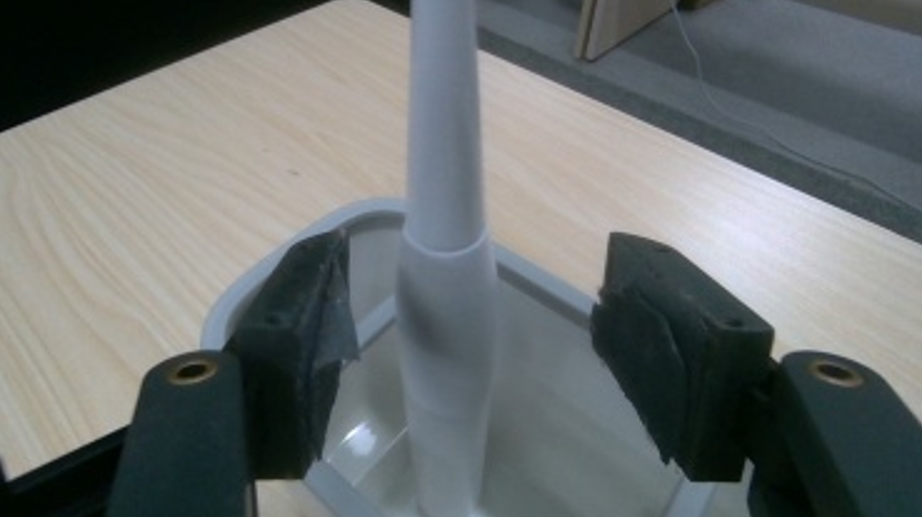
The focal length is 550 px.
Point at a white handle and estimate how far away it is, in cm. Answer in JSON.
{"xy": [443, 246], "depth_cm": 10.1}
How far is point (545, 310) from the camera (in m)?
0.149
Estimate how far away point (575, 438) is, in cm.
17.7
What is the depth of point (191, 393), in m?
0.062
